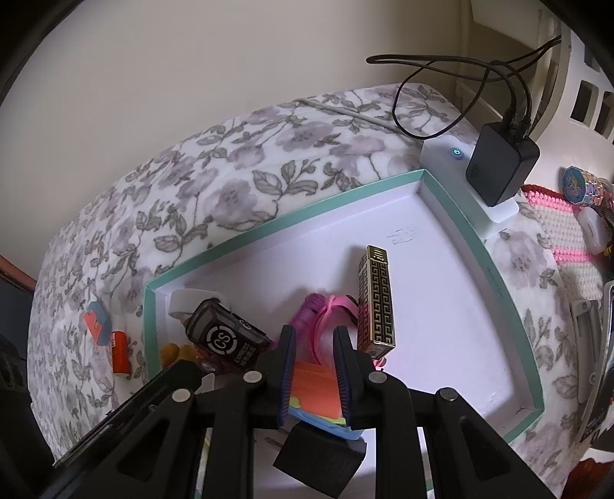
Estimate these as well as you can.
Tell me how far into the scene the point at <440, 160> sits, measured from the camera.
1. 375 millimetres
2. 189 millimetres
2
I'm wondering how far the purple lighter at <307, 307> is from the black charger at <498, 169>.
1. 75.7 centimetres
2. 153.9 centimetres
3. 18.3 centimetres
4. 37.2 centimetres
3
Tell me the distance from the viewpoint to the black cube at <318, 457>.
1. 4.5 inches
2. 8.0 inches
1
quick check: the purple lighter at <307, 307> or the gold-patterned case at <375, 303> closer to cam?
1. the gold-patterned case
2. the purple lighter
1
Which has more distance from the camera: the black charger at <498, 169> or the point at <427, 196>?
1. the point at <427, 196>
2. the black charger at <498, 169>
1
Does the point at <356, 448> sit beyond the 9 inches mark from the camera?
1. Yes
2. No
2
